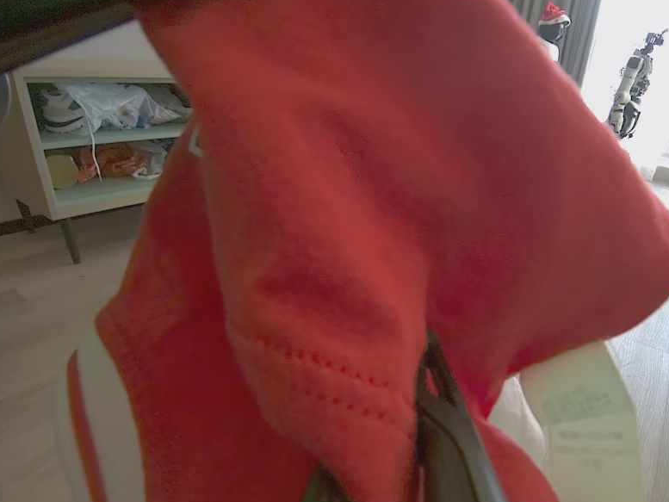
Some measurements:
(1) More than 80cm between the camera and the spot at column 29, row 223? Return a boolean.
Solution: true
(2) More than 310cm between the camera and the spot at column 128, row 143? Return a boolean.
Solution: false
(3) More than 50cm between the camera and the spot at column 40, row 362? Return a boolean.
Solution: true
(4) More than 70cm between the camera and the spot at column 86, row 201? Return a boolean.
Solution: true
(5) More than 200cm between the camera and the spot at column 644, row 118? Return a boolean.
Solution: true
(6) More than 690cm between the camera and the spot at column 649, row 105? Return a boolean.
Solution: false
